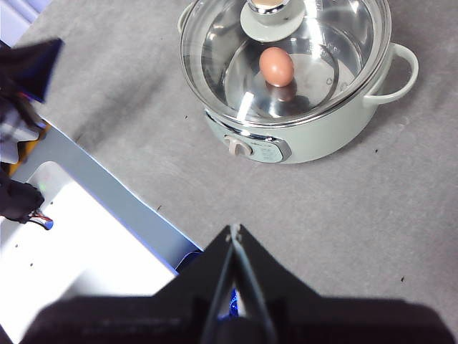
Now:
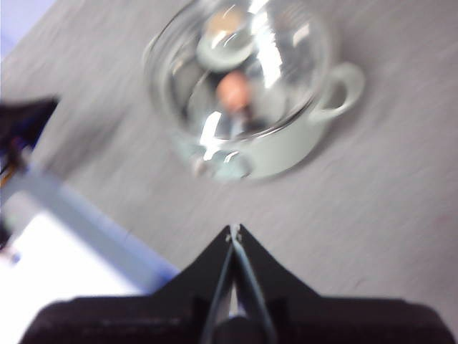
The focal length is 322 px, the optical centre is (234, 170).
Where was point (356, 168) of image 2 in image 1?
[406, 158]
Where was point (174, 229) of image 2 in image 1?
[204, 209]
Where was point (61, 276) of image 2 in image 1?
[90, 246]
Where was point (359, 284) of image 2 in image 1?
[398, 285]
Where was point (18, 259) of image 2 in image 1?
[49, 226]
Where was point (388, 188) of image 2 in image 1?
[441, 183]
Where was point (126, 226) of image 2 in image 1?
[155, 202]
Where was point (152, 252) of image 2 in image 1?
[180, 231]
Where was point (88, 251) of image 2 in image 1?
[117, 224]
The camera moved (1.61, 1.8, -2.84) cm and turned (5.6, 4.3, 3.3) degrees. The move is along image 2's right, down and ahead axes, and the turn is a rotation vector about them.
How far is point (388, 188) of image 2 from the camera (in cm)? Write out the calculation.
Match in image 1: (441, 183)
Lens distortion: small
With the camera's turn undone = (441, 183) rotated by (-5.6, -4.3, -3.3) degrees = (411, 203)
Shift in x = 411 - 388 = 23 px
Pixels from centre = 411 - 234 = 177 px
Depth = (focal length * move right - pixels from centre * move ahead) / shift = (322 * 1.61 - 177 * (-2.84)) / 23 = (518.42 - (-502.68)) / 23 = 1021.1 / 23 = 44.4 cm
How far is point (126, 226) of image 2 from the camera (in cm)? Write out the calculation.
Match in image 1: (155, 202)
Lens distortion: small
With the camera's turn undone = (155, 202) rotated by (-5.6, -4.3, -3.3) degrees = (130, 241)
Shift in y = 241 - 226 = 15 px
Pixels from centre = 241 - 170 = 71 px
Depth = (focal length * move down - pixels from centre * move ahead) / shift = (322 * 1.8 - 71 * (-2.84)) / 15 = (579.6 - (-201.64)) / 15 = 781.24 / 15 = 52.1 cm
